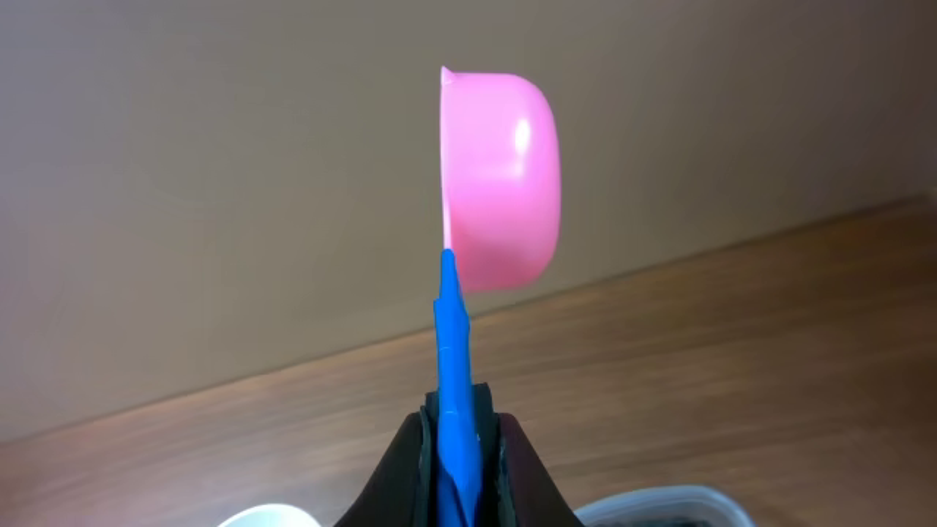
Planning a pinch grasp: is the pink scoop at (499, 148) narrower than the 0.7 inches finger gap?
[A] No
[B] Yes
[A] No
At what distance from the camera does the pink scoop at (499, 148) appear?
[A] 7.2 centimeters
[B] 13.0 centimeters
[B] 13.0 centimeters
